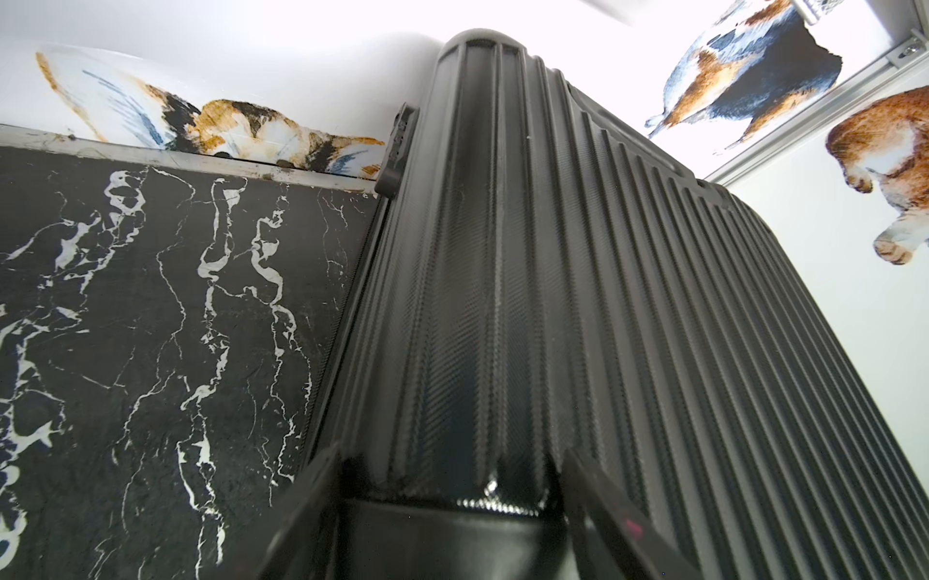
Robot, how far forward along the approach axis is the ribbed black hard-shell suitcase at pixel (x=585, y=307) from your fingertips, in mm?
58mm
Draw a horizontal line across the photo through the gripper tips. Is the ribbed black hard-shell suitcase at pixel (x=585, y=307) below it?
no
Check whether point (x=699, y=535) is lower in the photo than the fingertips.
yes
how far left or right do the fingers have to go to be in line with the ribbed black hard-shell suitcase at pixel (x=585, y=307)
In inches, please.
2in right
